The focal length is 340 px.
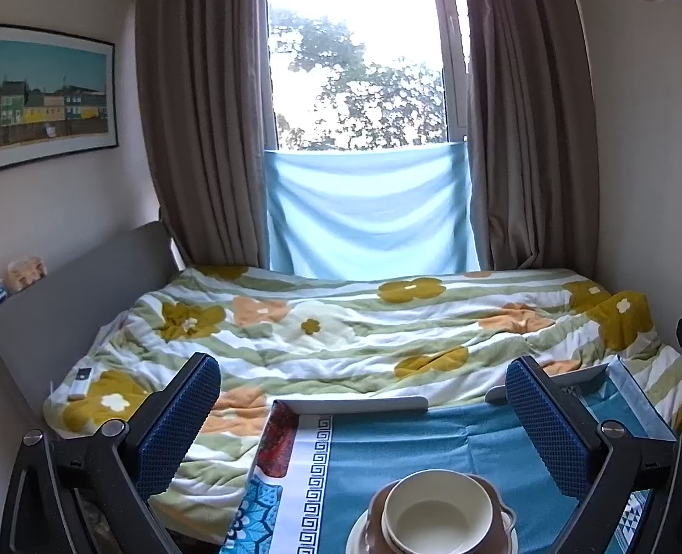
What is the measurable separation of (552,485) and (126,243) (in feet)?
4.692

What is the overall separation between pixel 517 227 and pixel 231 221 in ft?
4.200

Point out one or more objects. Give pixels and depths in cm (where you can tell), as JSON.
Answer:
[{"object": "cream bowl", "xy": [437, 516], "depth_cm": 29.2}, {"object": "white remote", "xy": [80, 382]}, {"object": "flowered quilt", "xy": [364, 330], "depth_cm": 107.2}, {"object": "blue-clothed table", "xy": [419, 441], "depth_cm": 45.4}, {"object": "window", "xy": [359, 49]}]

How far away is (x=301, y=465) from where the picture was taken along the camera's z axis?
442mm

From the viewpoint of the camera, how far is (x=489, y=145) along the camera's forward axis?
127.4 cm

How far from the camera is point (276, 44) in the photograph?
4.665ft

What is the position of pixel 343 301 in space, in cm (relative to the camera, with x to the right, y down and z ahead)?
(1.0, 8.8, 121.8)

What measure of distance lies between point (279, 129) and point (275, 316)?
94.1 centimetres

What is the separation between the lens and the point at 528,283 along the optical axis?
3.895ft

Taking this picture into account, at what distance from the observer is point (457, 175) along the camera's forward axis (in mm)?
1443

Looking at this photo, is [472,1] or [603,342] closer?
[603,342]

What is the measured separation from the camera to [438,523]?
28.4 centimetres

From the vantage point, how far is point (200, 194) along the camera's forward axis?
1.454m

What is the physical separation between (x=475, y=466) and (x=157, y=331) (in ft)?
3.112

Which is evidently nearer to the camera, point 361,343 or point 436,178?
point 361,343

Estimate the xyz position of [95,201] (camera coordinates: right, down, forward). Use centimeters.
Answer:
(-99.2, -28.2, 106.7)

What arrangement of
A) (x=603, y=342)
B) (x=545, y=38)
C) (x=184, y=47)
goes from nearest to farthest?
(x=603, y=342)
(x=545, y=38)
(x=184, y=47)

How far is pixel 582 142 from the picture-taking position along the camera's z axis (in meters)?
1.100
